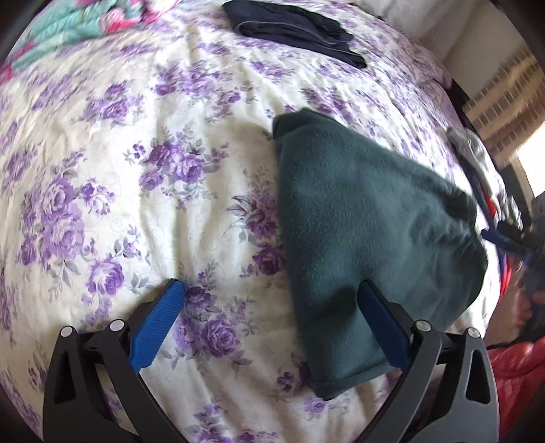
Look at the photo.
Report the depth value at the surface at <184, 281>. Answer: about 9.7 cm
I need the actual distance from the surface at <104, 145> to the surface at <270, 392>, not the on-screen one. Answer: about 17.2 cm
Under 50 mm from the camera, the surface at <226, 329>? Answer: no
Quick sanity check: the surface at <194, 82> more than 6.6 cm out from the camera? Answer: yes
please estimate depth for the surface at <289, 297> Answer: about 11.0 cm
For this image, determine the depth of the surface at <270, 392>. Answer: about 8.6 cm
